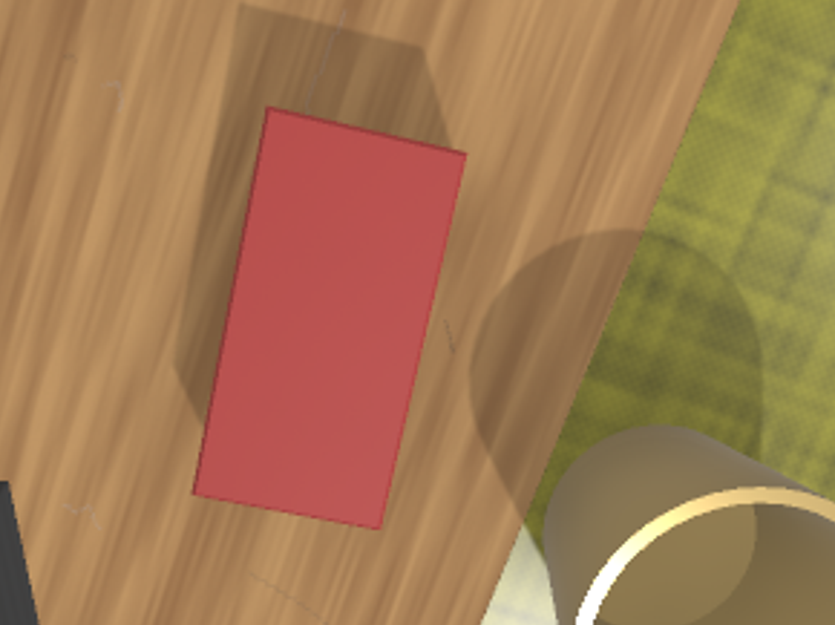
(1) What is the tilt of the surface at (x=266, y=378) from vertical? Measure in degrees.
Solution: 90 degrees
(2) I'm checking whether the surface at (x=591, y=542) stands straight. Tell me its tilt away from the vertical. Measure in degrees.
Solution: 5 degrees
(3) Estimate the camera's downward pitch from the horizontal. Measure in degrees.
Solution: 80 degrees
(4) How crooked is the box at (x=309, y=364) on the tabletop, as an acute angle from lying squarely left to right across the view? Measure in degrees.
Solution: 77 degrees
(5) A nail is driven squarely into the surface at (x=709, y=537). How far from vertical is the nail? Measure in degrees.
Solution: 0 degrees
